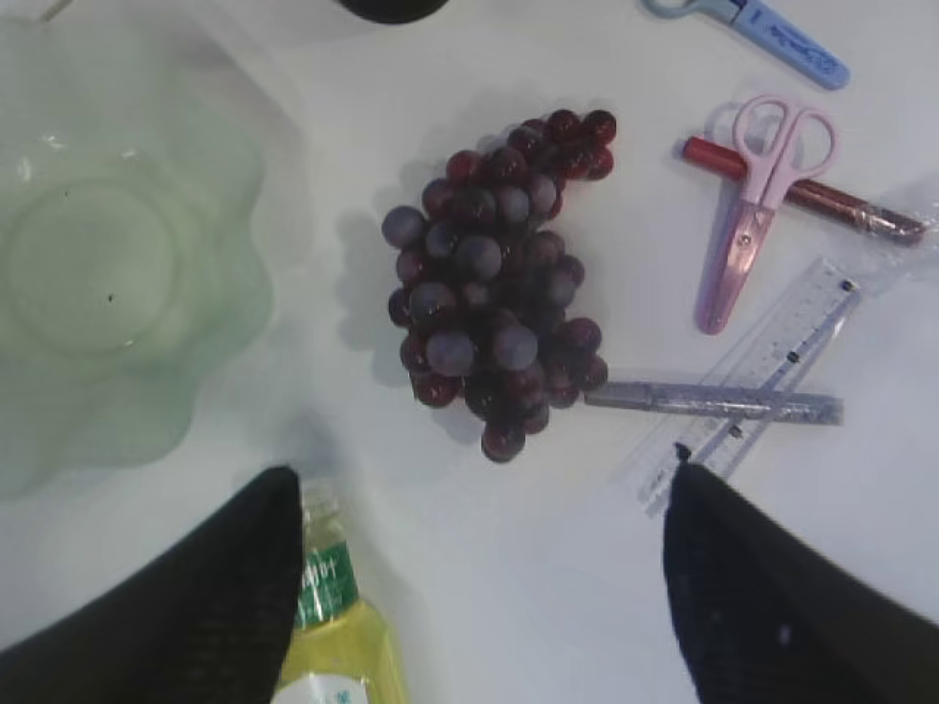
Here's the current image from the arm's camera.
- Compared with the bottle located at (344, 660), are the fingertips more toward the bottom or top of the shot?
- top
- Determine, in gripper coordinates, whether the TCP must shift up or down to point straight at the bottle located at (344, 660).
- down
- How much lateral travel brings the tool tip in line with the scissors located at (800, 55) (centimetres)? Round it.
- 17 centimetres right
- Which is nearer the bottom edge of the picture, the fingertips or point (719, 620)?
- point (719, 620)
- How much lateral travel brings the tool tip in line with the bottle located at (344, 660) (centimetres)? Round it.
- 6 centimetres left
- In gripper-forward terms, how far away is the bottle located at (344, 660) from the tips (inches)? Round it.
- 5 inches
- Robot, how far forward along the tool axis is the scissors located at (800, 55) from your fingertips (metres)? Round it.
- 0.31 metres
